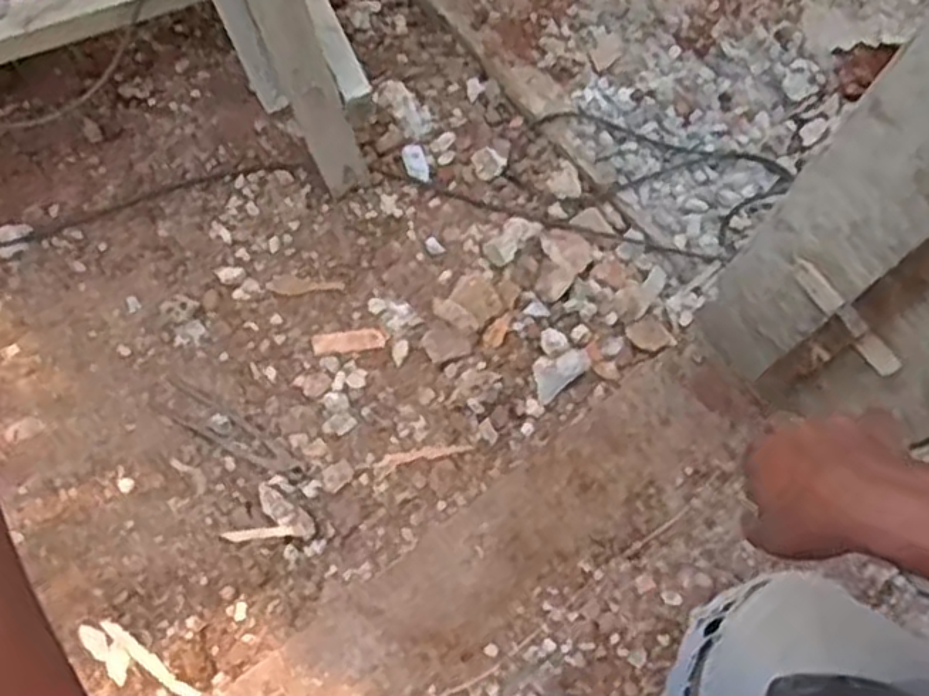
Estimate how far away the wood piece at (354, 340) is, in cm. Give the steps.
Opposite edges: (312, 346), (387, 337)
Physical size ~ 11.9 cm
Size in the image = sqrt((387 - 312)**2 + (346 - 337)**2) = 76 px
Focal length ~ 950 px
Distance from the camera = focal length * physical size / size in the image = 950 * 11.9 / 76 = 148.8 cm
